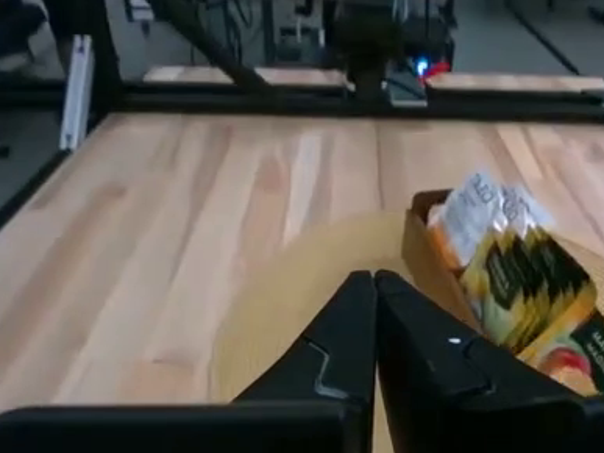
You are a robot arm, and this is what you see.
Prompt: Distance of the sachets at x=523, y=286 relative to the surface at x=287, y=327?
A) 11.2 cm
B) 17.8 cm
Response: B)

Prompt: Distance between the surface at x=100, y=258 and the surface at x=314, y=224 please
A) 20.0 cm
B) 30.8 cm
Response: A)

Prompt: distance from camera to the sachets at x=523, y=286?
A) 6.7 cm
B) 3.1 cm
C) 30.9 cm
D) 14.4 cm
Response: C)

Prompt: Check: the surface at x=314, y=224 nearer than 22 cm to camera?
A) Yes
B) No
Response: B)

